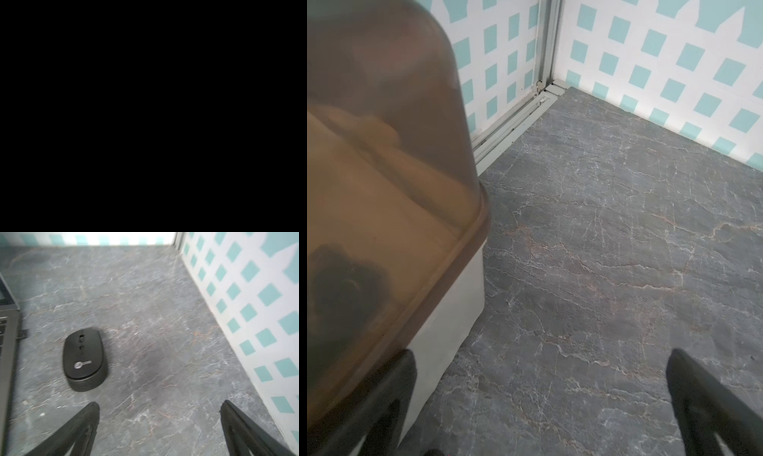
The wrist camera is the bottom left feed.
Does the black mouse at pixel <84, 356> sit on the left-hand side of the gripper in this picture?

yes

Does the wireless mouse receiver at pixel <23, 333> sit on the left-hand side of the gripper in this picture?

yes

Please tell me how far I should go up or down in the tool frame to center on the wireless mouse receiver at pixel <23, 333>. (in cm)

It's 0.5 centimeters up.

From the fingertips, how far forward (along the gripper axis) is the wireless mouse receiver at pixel <23, 333>? (in cm)

About 12.8 centimeters along the axis.

